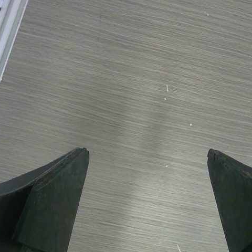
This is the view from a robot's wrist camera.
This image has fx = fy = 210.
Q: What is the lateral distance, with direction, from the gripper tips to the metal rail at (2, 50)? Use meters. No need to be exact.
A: 0.22 m left
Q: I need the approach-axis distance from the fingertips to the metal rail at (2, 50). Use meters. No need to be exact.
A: 0.21 m
